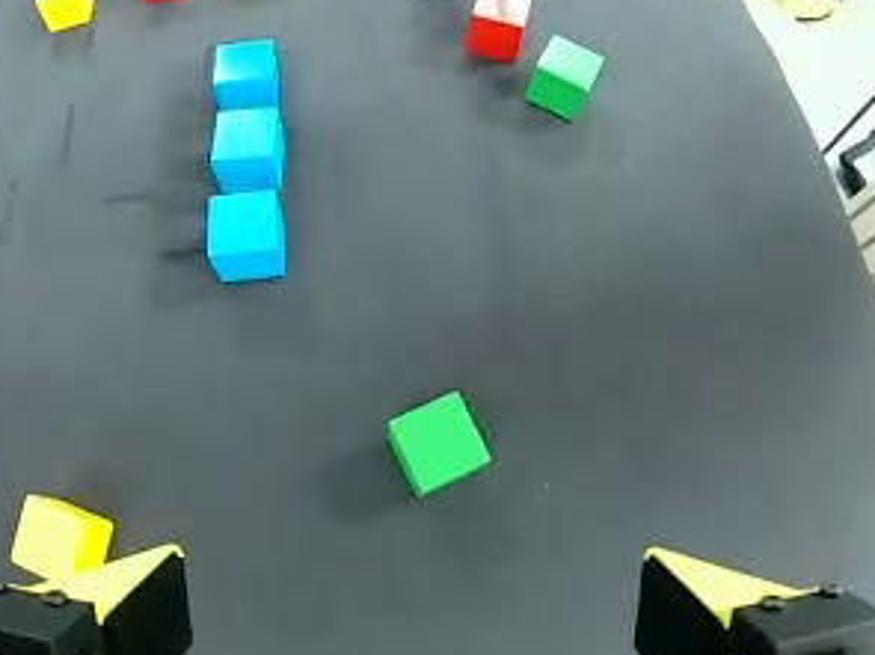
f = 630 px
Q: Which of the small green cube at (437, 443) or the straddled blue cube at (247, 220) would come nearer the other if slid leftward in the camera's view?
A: the small green cube
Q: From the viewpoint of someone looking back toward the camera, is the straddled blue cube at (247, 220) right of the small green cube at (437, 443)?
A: yes
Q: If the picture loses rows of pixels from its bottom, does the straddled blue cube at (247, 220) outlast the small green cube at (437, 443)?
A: yes
